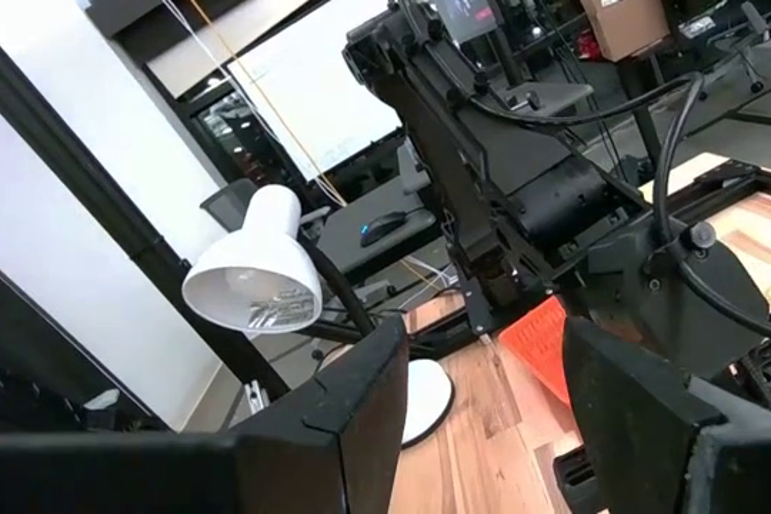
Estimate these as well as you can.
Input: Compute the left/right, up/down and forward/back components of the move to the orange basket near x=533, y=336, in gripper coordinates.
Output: Measured from the fingertips in the end effector's frame, the orange basket near x=533, y=336 lies 8.8 cm to the right, 22.2 cm down and 37.9 cm forward.
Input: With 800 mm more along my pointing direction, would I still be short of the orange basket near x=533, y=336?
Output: No
